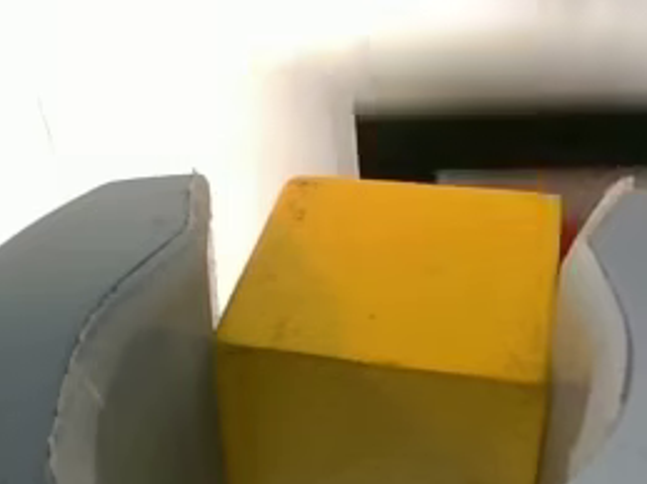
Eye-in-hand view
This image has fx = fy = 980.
1. depth from camera for the point at (228, 218)
(in centimeters) Digits only.
25.2
2. delta depth the point at (440, 165) vs the yellow cube at (393, 367), in centimeters? Digits only.
12.6
3. How far is the point at (168, 26) from where the picture was taken, in centimeters? Digits only.
22.5
